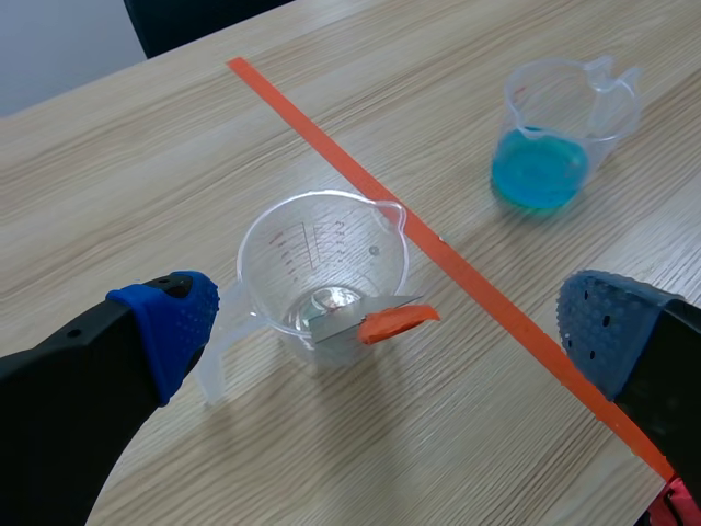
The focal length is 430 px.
I want to know how far the spot at pixel (542,182) is from the camera. Answer in centimetres. Answer: 32.9
I want to know how far the spot at pixel (492,430) is from the camera. Answer in centimetres. Answer: 26.9
I want to know how far the spot at pixel (493,221) is from the camera. Answer in centimetres. Answer: 35.5
I want to know how far the spot at pixel (597,114) is from the camera. Answer in centimetres. Answer: 33.9
I want to know how far the spot at pixel (196,335) is from the camera. Answer in centimetres. Answer: 10.4
I want to know how far the spot at pixel (220,365) is from the camera. Answer in centimetres. Answer: 29.2
distance from camera to the spot at pixel (509,415) (centimetres)? Answer: 27.3
Please determine how far apart the spot at pixel (493,221) and the spot at pixel (597,114) are. Answer in centimetres. Answer: 11.6
